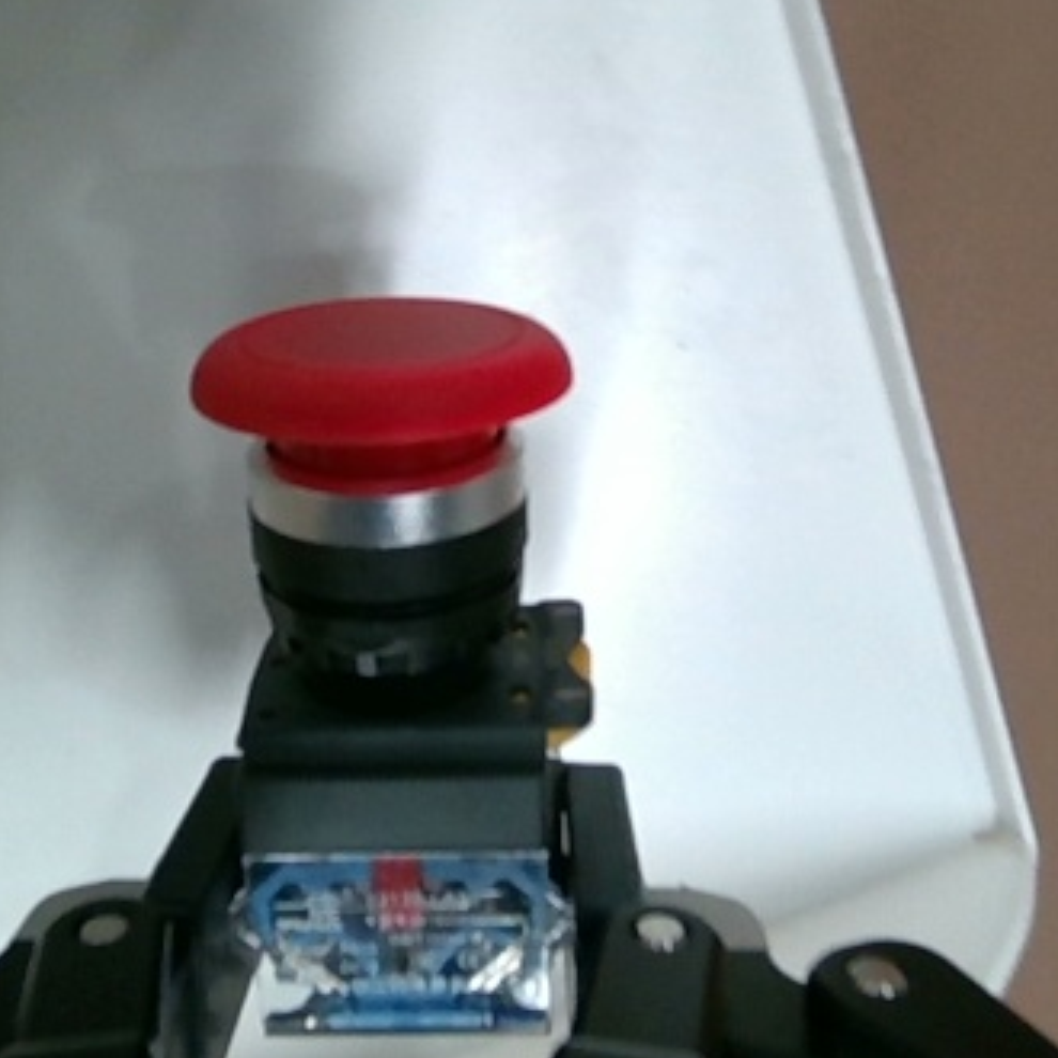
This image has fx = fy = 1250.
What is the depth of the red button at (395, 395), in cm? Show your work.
True span ~ 4.0 cm
Endpoints: (193, 395), (559, 395)
Span in pixels = 559 - 193 = 366 px
Depth = focal length * true span / span in pixels = 1250 * 4.0 / 366 = 13.7 cm
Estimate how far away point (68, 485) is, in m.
0.19
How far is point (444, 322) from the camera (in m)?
0.15
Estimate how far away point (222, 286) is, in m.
0.19
